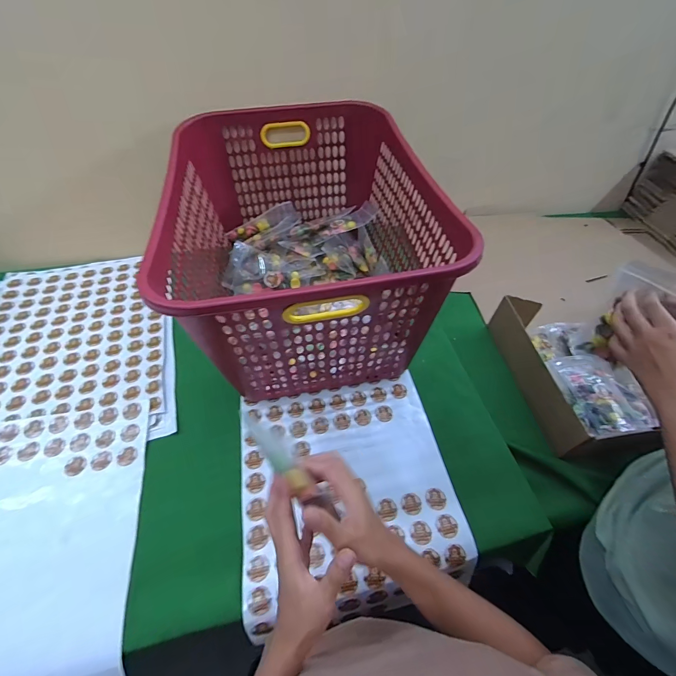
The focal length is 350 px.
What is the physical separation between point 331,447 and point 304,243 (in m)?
0.453

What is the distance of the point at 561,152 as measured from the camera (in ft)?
3.384

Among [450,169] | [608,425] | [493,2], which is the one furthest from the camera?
[450,169]

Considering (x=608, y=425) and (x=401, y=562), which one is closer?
(x=401, y=562)

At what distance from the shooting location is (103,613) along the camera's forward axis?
1.496ft

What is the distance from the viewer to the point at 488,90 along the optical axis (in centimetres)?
124.9

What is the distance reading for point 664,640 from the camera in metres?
0.395

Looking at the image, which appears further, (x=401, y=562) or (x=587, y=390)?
(x=587, y=390)

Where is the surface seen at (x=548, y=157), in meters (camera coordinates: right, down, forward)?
(0.658, -0.562, 1.081)

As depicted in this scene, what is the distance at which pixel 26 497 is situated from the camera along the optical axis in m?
0.529

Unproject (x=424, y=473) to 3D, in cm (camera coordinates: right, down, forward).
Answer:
(14.0, 22.0, 56.1)

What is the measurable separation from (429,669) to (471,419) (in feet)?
1.204

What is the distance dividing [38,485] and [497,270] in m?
1.440

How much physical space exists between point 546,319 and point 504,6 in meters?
1.040

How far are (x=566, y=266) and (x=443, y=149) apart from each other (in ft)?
2.463

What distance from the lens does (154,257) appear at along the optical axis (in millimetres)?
441

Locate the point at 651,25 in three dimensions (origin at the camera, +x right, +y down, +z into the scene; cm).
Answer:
(71.7, -71.6, 79.3)

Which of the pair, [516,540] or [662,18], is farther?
[662,18]

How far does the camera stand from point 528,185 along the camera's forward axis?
1178 millimetres

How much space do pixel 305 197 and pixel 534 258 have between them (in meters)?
0.835

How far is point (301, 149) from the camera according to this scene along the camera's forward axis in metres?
0.773

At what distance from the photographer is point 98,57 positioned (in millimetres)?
568

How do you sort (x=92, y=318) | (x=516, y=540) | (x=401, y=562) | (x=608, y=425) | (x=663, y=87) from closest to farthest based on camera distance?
(x=401, y=562) → (x=516, y=540) → (x=608, y=425) → (x=92, y=318) → (x=663, y=87)
